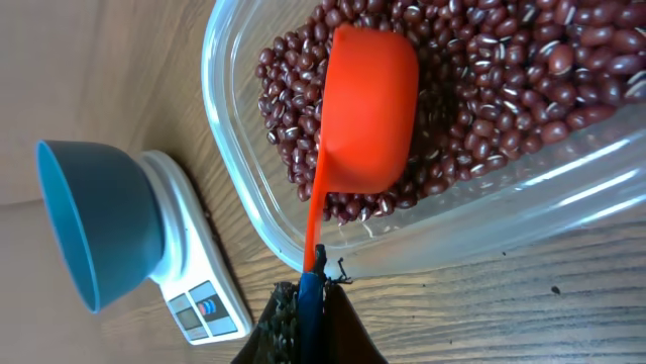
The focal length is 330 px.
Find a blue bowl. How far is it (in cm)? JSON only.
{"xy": [97, 192], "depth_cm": 25.9}
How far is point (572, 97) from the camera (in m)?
0.092
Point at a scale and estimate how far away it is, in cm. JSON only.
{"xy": [192, 277], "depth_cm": 33.1}
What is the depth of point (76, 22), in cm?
43.2
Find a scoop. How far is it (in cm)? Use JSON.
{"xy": [373, 69], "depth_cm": 10.5}
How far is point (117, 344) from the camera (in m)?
0.800
